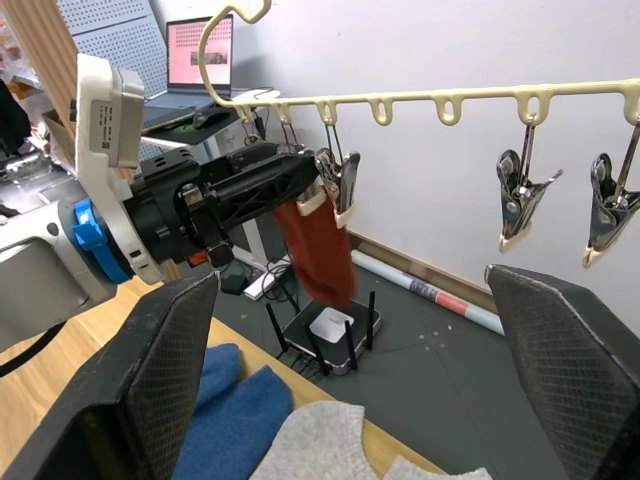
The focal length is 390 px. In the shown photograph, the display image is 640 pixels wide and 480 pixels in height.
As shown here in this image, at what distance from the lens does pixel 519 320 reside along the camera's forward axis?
0.092 m

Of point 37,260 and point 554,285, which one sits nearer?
point 554,285

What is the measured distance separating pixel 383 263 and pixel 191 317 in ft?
4.305

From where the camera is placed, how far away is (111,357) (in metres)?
0.065

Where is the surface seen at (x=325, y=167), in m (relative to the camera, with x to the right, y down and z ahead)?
(0.002, -0.043, 0.234)

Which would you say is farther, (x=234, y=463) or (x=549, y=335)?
(x=234, y=463)

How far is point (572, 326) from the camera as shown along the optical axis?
0.071 meters

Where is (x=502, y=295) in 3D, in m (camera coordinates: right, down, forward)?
(0.047, 0.015, 0.101)

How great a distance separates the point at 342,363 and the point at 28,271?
930mm

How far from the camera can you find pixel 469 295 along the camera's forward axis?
1.174 meters

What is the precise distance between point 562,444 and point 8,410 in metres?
0.506

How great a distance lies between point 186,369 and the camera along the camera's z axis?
8.0 cm

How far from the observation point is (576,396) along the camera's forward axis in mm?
70

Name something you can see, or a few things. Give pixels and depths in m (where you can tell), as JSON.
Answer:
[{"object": "router", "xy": [330, 341], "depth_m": 1.094}, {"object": "laptop", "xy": [198, 45]}]

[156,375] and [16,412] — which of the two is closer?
[156,375]

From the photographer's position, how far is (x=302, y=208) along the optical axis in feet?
0.832

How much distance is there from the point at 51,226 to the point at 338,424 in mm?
268

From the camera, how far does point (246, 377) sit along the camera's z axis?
0.392m
